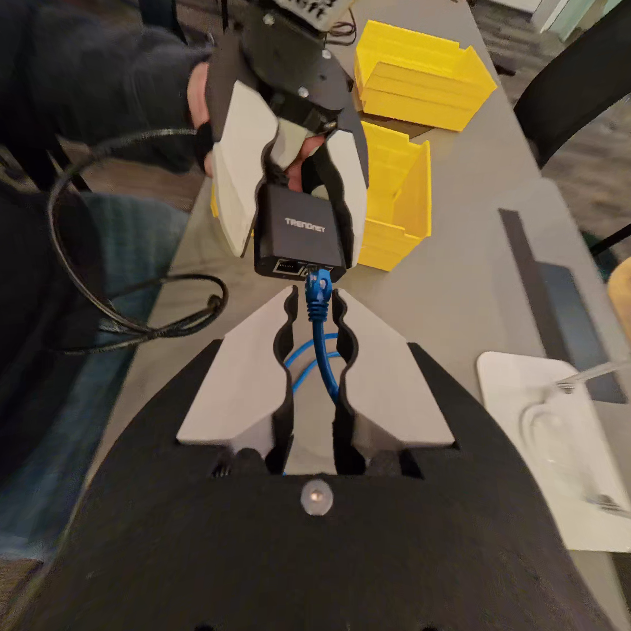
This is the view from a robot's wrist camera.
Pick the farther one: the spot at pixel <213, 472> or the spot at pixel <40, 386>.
The more distant is the spot at pixel <40, 386>.

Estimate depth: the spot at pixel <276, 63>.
The depth is 6.1 inches.

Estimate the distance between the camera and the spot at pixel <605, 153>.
About 88.3 inches.

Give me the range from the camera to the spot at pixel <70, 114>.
Close to 10.4 inches.

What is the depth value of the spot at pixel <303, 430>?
Depth: 12.3 inches.

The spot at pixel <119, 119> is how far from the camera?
It's 9.9 inches away.

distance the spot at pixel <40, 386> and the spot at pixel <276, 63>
My estimate is 14.4 inches.

